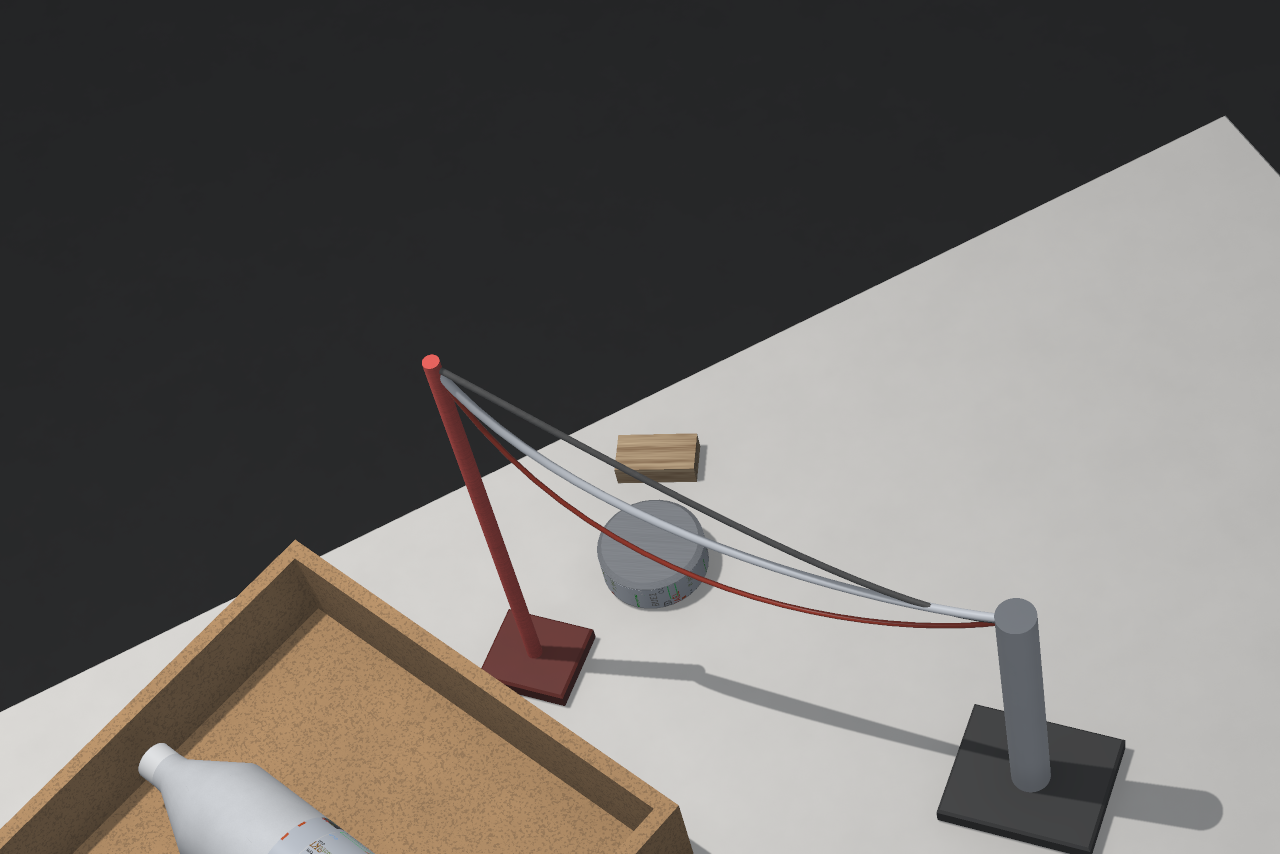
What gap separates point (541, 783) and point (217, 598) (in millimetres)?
1328

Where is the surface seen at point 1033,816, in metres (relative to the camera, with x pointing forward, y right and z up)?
(1.978, 0.283, -0.280)

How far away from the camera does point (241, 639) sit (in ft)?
7.026

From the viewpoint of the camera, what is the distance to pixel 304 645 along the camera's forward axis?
2183mm

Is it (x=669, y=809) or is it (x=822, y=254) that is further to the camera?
(x=822, y=254)

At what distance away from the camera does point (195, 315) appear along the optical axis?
11.829 feet

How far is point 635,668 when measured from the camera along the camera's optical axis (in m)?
2.124

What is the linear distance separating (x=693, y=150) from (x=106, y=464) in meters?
0.867

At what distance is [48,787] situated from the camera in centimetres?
205.6

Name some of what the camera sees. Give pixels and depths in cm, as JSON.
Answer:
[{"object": "can", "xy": [643, 573], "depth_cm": 213.3}]

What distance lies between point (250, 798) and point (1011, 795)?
21.75 inches

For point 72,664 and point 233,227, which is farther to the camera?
point 233,227

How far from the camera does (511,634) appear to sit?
2.144 meters

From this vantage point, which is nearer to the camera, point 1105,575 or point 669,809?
point 669,809

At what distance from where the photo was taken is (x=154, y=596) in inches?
131.62

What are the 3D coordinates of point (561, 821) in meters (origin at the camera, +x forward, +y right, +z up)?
(2.051, -0.058, -0.294)

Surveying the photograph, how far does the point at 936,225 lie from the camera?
137.58 inches

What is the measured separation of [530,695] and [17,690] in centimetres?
135.1
